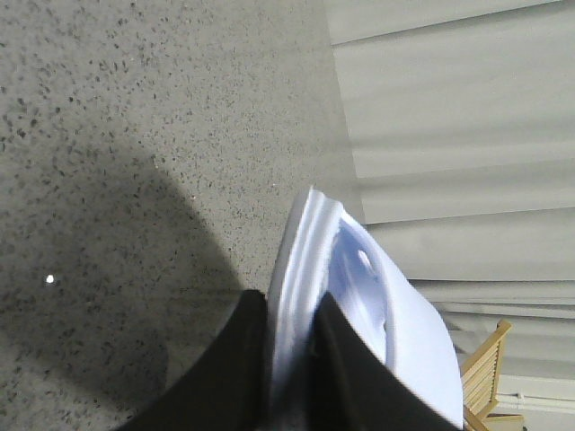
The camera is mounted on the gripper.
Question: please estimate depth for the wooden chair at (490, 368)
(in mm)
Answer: Roughly 1041 mm from the viewpoint.

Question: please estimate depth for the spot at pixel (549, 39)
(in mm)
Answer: Roughly 551 mm from the viewpoint.

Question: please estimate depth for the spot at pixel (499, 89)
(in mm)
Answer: Roughly 638 mm from the viewpoint.

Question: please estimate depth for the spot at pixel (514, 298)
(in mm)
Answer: Roughly 996 mm from the viewpoint.

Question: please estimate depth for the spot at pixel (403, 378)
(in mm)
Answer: Roughly 129 mm from the viewpoint.

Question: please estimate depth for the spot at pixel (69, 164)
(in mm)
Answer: Roughly 167 mm from the viewpoint.

